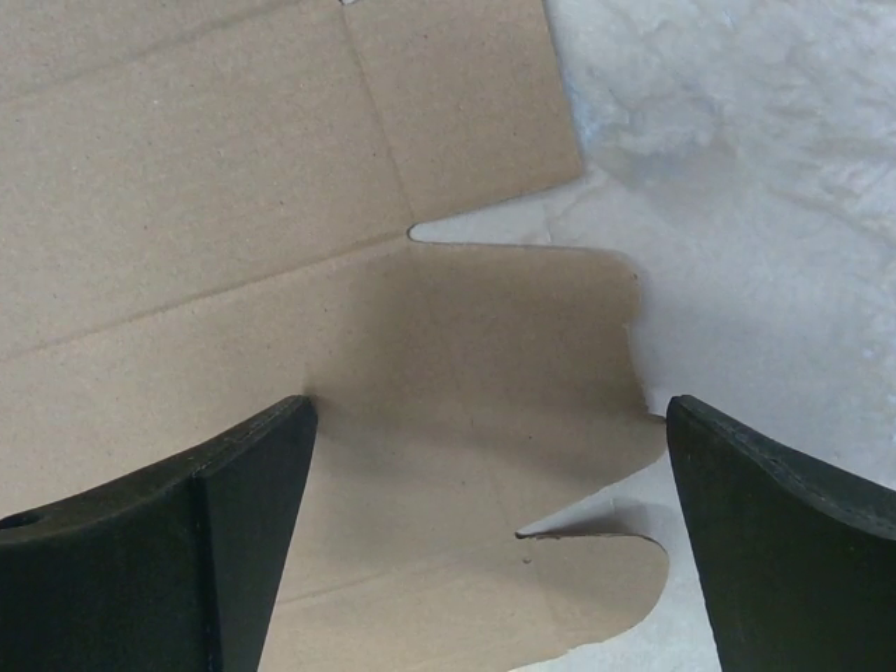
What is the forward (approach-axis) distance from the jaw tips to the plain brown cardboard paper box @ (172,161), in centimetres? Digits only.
2.9
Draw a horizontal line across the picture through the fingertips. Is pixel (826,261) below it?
no
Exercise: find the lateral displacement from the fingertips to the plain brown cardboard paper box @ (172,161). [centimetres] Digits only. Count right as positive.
-6.7
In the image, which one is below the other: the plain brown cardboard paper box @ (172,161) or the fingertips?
the fingertips
